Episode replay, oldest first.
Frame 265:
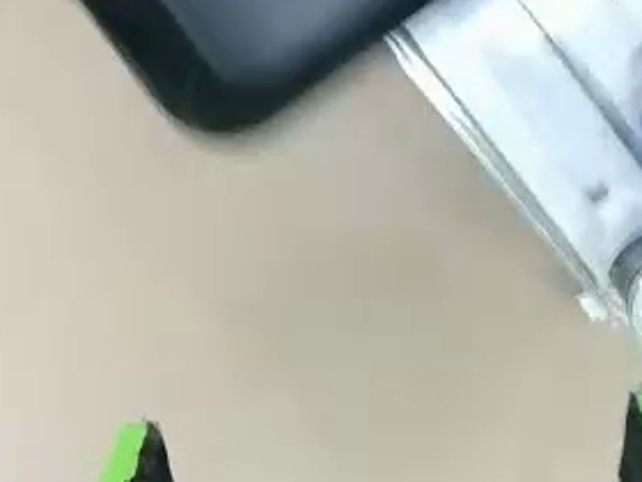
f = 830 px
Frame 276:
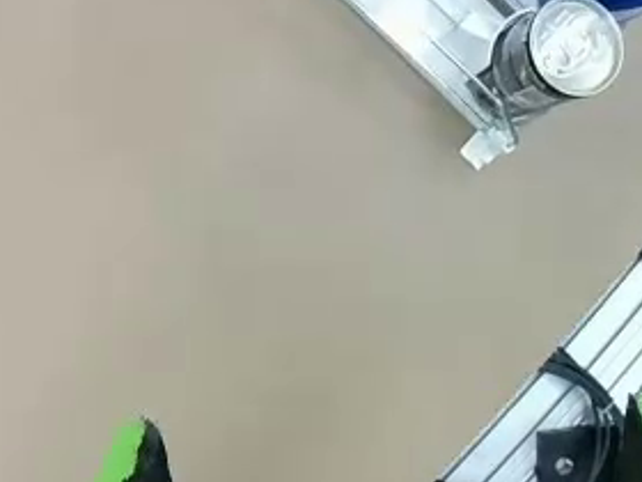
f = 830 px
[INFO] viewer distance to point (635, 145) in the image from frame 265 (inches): 19.3
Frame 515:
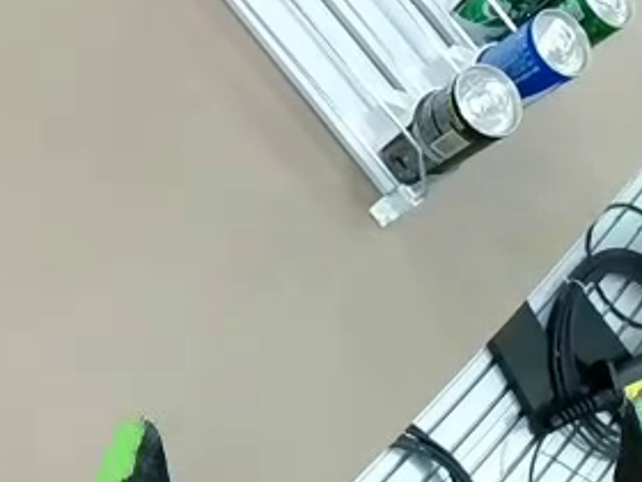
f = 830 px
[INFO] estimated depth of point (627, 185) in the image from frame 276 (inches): 21.1
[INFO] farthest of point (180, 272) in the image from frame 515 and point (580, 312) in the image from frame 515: point (580, 312) in the image from frame 515
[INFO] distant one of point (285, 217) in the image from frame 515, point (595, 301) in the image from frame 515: point (595, 301) in the image from frame 515
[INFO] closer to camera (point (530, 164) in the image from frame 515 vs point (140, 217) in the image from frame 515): point (140, 217) in the image from frame 515
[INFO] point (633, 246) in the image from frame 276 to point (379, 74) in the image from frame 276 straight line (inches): 8.2
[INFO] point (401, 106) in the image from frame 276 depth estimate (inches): 20.2
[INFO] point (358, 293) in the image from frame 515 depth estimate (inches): 23.8
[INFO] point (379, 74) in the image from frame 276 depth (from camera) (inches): 20.1
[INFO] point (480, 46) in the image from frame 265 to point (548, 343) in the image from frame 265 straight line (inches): 7.9
